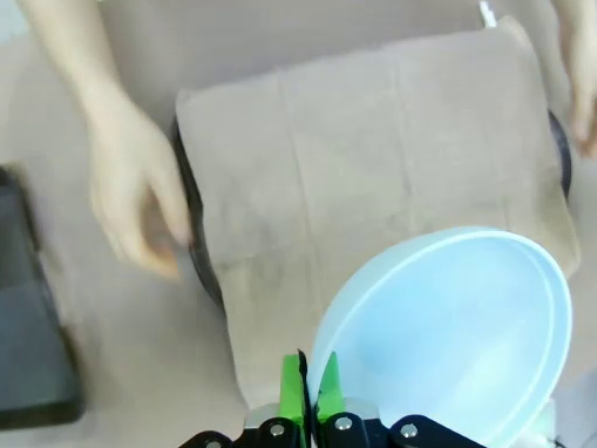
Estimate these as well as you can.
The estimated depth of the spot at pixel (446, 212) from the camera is 40.1cm.
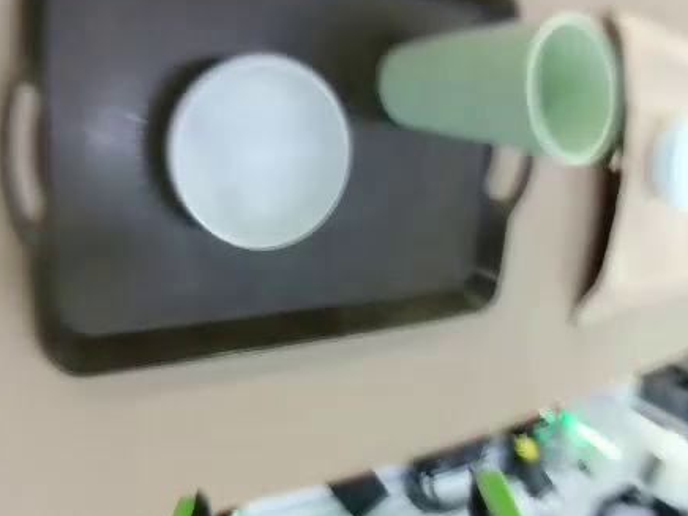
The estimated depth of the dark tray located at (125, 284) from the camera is 37.1cm.
